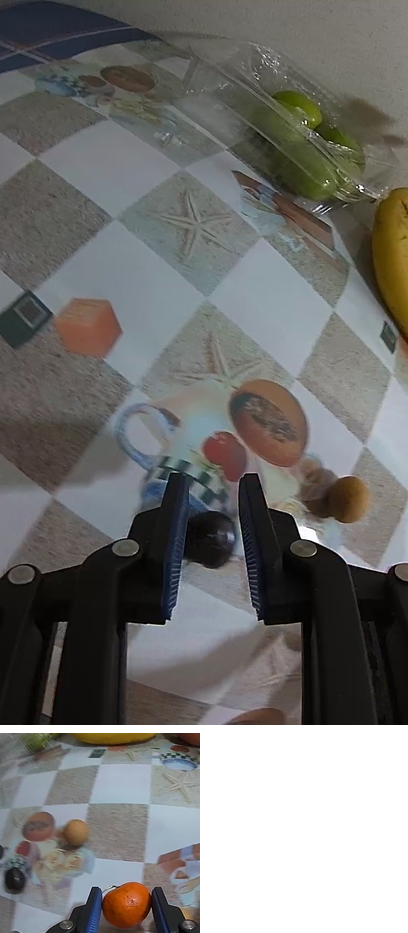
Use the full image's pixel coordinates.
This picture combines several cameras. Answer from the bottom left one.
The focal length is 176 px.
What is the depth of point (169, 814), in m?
0.171
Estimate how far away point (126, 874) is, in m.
0.158
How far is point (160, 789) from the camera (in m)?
0.183
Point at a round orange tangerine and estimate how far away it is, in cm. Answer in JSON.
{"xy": [127, 904], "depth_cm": 11.2}
